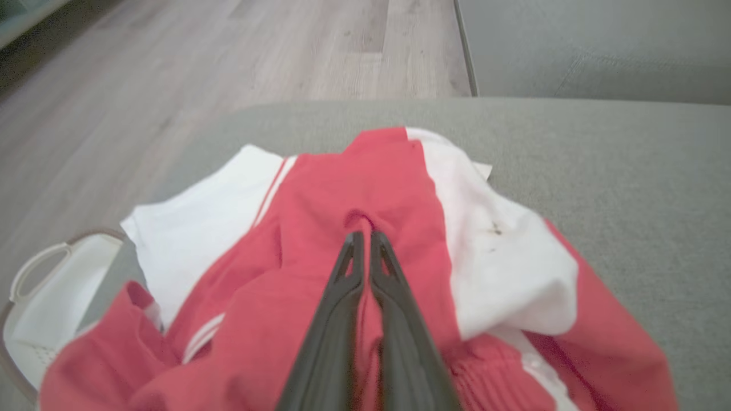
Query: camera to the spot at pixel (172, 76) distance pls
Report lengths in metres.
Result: 1.011 metres
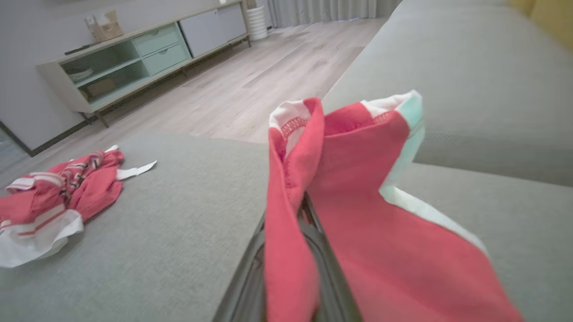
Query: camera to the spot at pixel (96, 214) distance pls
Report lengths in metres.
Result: 0.307 metres
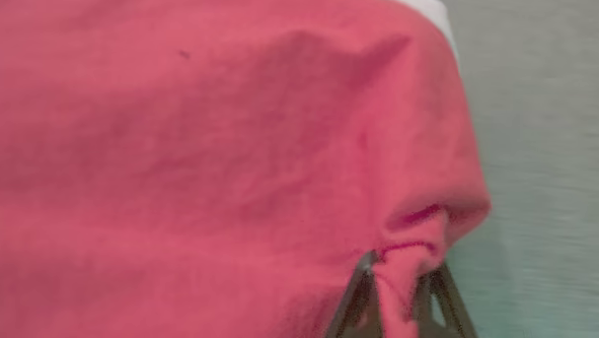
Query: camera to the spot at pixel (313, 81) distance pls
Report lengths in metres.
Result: 0.158 metres
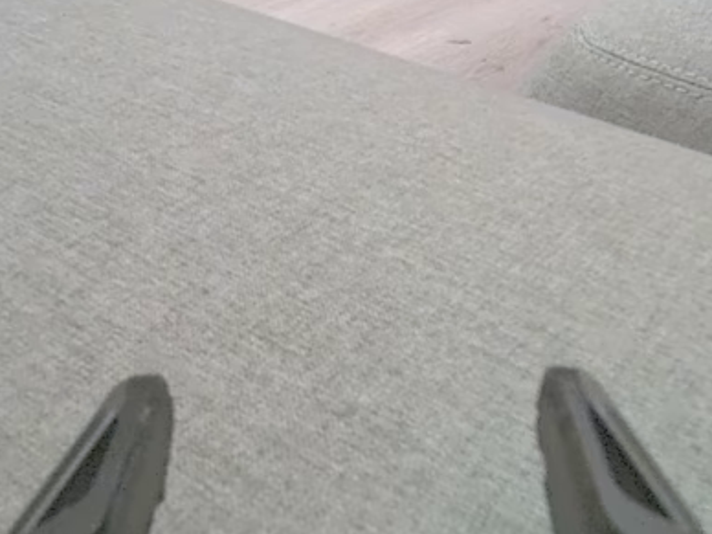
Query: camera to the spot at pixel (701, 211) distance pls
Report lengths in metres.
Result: 0.229 metres
